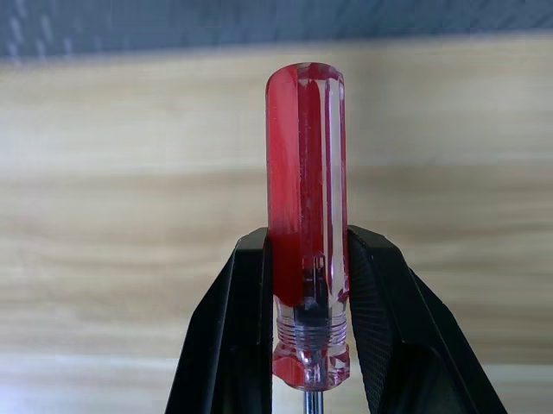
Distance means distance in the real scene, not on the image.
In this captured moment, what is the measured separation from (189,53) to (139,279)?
19.3 cm

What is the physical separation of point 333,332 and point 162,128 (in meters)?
0.241

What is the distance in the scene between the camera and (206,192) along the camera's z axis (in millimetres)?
264

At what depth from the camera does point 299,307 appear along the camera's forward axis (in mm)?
90

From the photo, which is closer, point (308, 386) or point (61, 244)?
point (308, 386)

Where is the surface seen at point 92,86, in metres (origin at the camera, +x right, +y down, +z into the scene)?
(-0.163, -0.110, 0.300)

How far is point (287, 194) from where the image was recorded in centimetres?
9.1

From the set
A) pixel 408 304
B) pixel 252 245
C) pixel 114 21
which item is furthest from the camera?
pixel 114 21

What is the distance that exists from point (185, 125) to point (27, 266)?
0.168m

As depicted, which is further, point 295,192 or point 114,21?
point 114,21

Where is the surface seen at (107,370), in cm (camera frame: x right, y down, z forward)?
(-12.0, 11.5, 24.0)

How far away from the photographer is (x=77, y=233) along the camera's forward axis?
26.8cm

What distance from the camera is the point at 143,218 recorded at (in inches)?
10.41

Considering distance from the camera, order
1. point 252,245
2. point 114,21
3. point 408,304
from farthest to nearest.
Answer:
1. point 114,21
2. point 252,245
3. point 408,304

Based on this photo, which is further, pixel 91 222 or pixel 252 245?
pixel 91 222

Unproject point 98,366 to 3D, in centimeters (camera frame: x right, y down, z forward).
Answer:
(-12.7, 11.3, 24.1)

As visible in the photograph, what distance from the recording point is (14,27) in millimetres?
278

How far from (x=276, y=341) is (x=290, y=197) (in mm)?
43

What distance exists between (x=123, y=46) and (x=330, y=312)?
0.298 m

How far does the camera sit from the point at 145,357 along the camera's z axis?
23.9 cm

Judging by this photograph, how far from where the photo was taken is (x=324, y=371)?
9.2cm

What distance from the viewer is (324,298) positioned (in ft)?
0.293

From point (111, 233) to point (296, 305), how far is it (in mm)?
219
